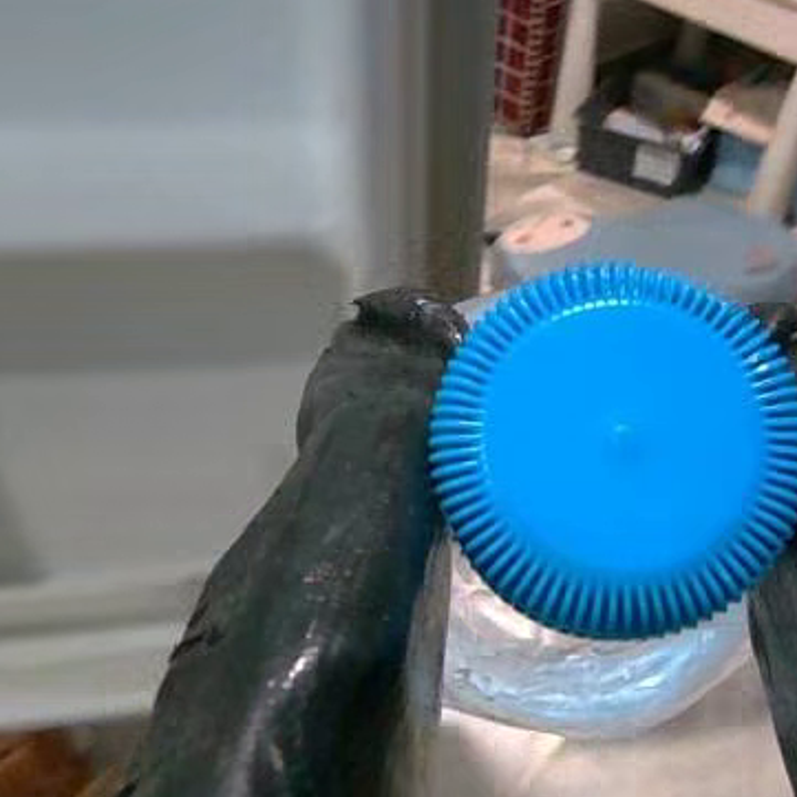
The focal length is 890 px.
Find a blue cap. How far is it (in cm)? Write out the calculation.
Position in the image: (621, 427)
Opposite edges: (620, 263), (620, 636)
Size in the image = 636 − 263 = 373 px
Physical size ≈ 3.0 cm
Depth = focal length × physical size ÷ size in the image = 890 × 3.0 ÷ 373 = 7.2 cm
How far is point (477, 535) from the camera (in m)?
0.070
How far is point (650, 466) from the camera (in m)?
0.071
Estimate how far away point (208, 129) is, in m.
0.368
